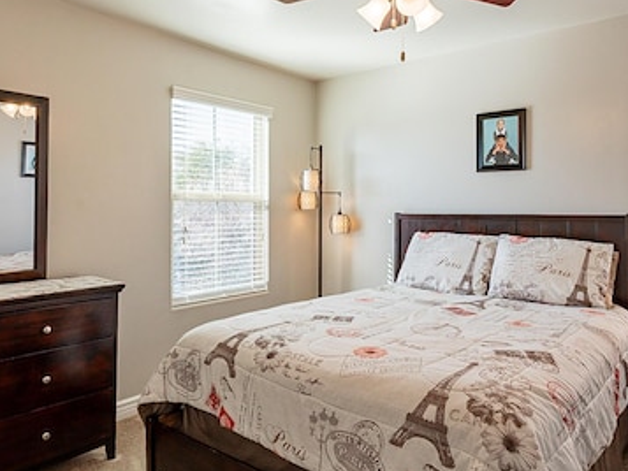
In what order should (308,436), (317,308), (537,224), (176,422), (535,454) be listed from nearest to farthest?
(535,454), (308,436), (176,422), (317,308), (537,224)

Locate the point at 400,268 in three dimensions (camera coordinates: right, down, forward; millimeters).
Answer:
(708, 257, 4192)

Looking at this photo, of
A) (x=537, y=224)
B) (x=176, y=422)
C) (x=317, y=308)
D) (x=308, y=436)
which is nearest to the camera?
(x=308, y=436)

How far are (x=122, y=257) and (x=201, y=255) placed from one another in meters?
0.67

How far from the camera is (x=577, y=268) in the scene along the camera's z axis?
308cm

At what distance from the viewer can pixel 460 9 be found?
3072 millimetres

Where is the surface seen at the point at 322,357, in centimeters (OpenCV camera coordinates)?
(4, 46, 200)

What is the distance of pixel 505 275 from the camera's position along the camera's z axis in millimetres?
3242

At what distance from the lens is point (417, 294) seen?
3406 mm

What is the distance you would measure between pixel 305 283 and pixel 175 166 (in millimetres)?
1746

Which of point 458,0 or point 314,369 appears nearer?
point 314,369

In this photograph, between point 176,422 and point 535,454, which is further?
point 176,422

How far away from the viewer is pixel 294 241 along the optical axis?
15.5 feet

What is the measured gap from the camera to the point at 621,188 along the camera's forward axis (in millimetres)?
3209

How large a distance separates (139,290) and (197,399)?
1478 mm

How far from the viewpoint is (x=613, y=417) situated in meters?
2.15

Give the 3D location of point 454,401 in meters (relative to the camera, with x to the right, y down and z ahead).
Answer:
(0.43, 0.50, 1.59)

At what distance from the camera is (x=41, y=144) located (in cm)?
294

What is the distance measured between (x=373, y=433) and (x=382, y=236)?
288 cm

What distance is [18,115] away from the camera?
9.34 ft

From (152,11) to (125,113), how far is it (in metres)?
0.68

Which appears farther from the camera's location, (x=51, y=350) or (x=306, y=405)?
(x=51, y=350)

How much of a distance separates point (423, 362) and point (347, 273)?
2.82 meters
